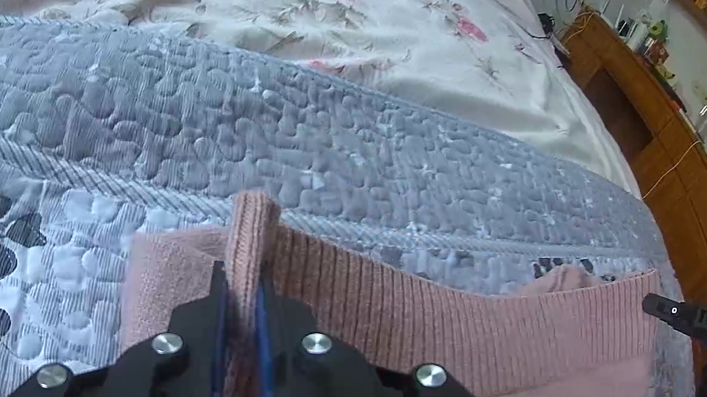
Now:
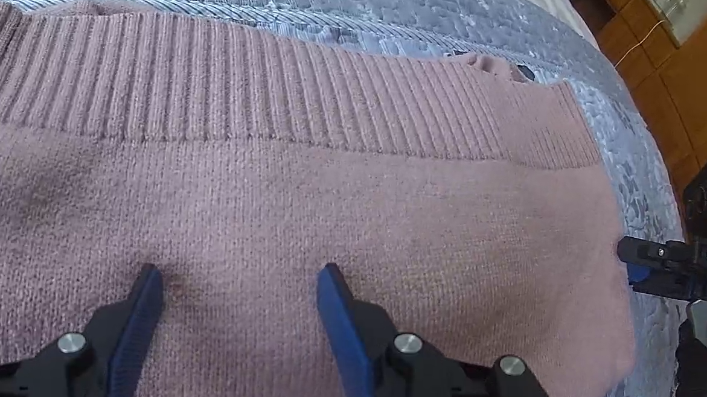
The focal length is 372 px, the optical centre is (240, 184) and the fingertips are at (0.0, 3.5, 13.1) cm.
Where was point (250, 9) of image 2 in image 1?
[397, 233]
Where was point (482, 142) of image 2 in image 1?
[553, 364]
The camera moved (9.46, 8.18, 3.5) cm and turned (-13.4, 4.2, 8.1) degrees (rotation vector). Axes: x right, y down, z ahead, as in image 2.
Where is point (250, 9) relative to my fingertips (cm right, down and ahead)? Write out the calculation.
Same point in image 1: (397, 233)
Lens distortion: too large to triangulate
Depth ≈ 24.3 cm
Right of the camera ≈ 0.7 cm
Down from the camera ≈ -12.4 cm
Offset = (right, down, depth) − fingertips = (0.7, -12.4, 24.3) − (0.0, 3.5, 13.1) = (0.7, -15.9, 11.2) cm
If I closed now, would that point be between the fingertips? no
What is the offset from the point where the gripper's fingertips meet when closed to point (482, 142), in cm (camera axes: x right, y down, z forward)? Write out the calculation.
Same point in image 1: (553, 364)
Lens distortion: too large to triangulate
Depth ≈ 18.3 cm
Right of the camera ≈ 14.2 cm
Down from the camera ≈ -2.5 cm
Offset = (right, down, depth) − fingertips = (14.2, -2.5, 18.3) − (0.0, 3.5, 13.1) = (14.2, -6.0, 5.2) cm
If I closed now, would that point be between the fingertips? no
